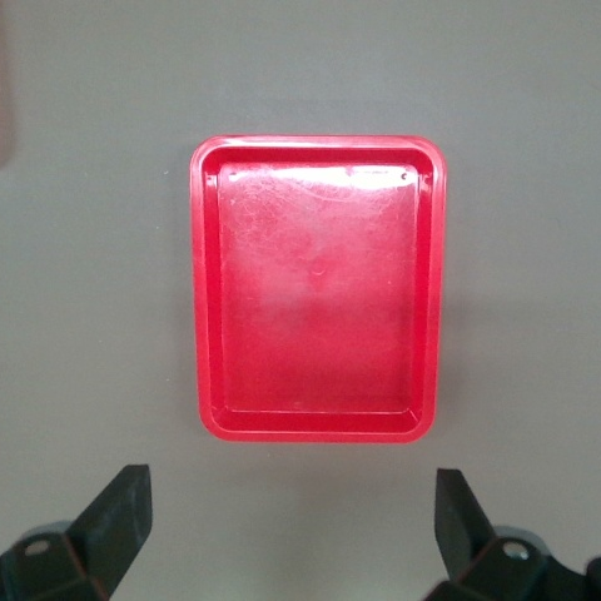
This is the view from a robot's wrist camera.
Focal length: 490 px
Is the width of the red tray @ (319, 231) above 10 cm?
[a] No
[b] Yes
b

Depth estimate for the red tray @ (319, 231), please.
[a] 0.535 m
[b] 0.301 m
a

